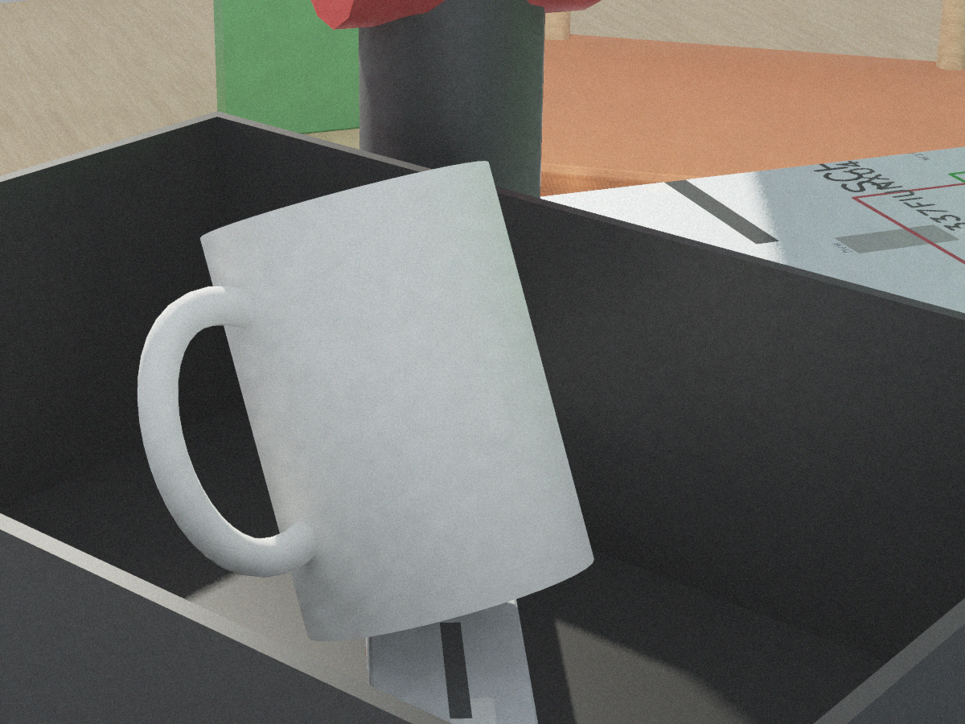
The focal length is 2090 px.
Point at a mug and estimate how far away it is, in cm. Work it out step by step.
Position in the image: (378, 406)
Edges: (290, 206), (402, 629)
Apparent span = √((402 - 290)² + (629 - 206)²) = 438 px
Real span ≈ 11.0 cm
Distance = focal length × real span / apparent span = 2090 × 11.0 / 438 = 52.5 cm
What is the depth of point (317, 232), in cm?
52.0
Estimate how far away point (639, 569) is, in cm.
69.3
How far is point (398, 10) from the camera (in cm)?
74.2
